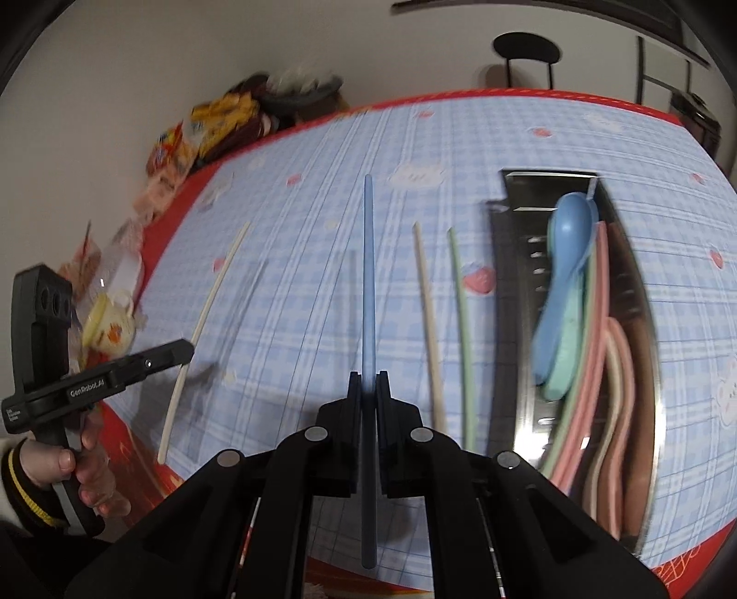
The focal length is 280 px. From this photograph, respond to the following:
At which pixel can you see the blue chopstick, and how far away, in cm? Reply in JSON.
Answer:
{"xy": [367, 277], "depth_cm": 15.5}

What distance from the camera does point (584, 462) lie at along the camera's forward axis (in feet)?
0.379

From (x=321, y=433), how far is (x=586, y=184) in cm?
26.1

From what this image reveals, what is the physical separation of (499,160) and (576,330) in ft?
0.697

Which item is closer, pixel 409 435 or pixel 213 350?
pixel 409 435

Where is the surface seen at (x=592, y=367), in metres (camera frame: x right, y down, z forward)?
(0.136, 0.037, 0.128)

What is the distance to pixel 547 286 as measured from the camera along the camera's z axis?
7.09 inches

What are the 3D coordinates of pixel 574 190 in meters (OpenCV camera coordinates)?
(0.179, -0.099, 0.180)

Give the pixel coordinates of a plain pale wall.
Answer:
[138, 69]

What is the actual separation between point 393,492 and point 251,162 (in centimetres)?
60.4

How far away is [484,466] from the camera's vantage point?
0.069 m

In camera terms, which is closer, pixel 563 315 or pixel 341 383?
pixel 563 315

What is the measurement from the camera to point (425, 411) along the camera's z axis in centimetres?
17.4

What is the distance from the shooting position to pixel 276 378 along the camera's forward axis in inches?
8.94

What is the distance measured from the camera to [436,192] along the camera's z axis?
0.265 meters

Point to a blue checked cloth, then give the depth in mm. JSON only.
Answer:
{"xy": [323, 258], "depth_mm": 274}

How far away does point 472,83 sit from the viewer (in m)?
0.834

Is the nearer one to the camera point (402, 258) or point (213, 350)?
point (402, 258)

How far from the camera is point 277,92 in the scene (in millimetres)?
784

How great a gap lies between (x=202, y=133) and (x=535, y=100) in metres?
0.961
